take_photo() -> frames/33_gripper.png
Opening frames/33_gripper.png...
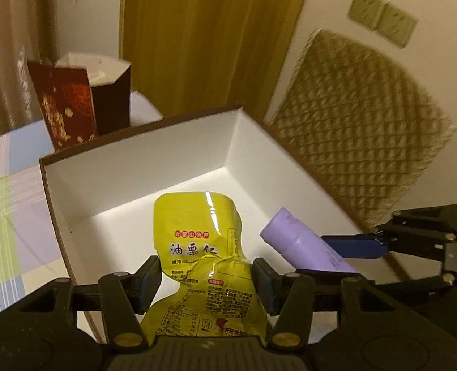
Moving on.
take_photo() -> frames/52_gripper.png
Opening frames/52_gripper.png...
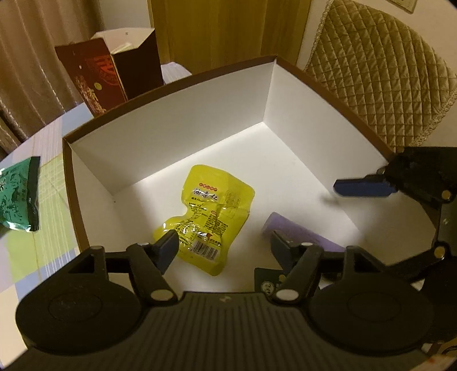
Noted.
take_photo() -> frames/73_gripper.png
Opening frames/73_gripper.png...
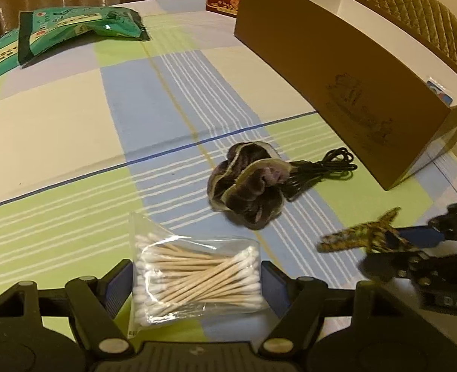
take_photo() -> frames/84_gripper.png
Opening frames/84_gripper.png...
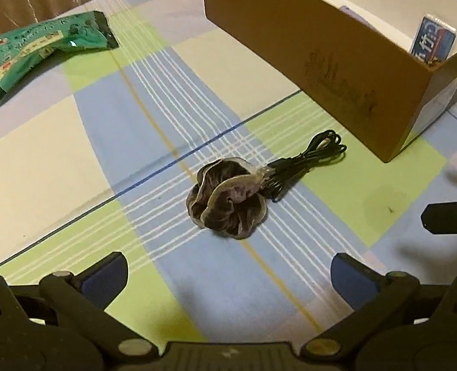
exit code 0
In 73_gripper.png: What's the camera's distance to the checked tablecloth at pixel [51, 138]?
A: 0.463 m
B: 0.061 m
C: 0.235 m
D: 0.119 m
C
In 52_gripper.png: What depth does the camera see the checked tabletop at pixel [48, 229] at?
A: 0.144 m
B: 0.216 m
B
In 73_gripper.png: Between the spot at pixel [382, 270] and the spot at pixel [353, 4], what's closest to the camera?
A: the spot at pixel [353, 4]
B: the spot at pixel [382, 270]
B
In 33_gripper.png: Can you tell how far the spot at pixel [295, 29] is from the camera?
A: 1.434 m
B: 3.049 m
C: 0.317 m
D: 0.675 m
D
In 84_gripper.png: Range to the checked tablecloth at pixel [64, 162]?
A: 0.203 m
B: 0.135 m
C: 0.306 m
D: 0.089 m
C
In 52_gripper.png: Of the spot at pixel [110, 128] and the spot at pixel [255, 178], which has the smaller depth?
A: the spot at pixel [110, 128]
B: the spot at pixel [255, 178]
A
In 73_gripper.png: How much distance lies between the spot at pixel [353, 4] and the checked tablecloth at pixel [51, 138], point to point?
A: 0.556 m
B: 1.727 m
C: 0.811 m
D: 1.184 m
A
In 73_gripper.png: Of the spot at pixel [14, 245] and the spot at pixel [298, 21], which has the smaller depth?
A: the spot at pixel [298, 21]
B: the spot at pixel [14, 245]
B
